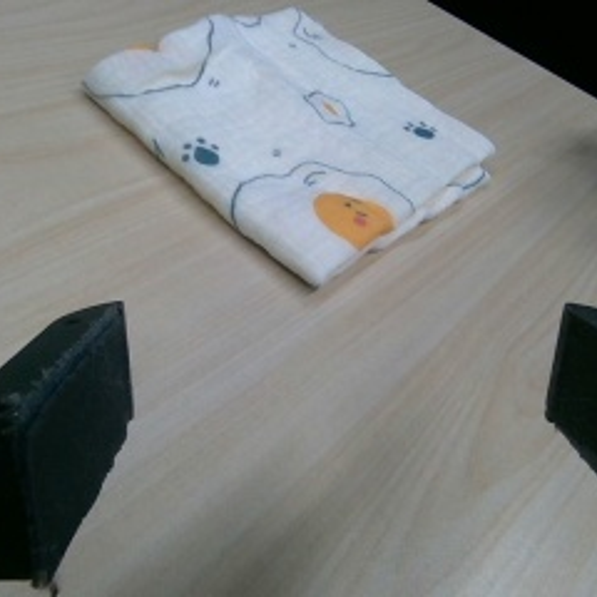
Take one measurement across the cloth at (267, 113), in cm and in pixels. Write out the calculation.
Actual size ≈ 14.2 cm
Opposite edges: (166, 37), (416, 225)
Size in pixels = √((416 − 166)² + (225 − 37)²) = 313 px
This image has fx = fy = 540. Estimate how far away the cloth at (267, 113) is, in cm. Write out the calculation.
Distance from the camera = focal length × actual size ÷ size in pixels = 540 × 14.2 ÷ 313 = 24.5 cm
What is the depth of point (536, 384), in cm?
19.3
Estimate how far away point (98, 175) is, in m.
0.208
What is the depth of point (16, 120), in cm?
21.6
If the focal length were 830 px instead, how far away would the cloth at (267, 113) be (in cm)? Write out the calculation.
Distance from the camera = focal length × actual size ÷ size in pixels = 830 × 14.2 ÷ 313 = 37.7 cm
